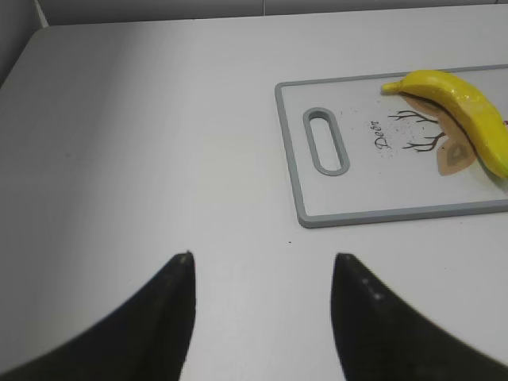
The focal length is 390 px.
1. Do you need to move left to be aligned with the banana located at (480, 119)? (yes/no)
no
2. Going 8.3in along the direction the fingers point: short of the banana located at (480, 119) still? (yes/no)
yes
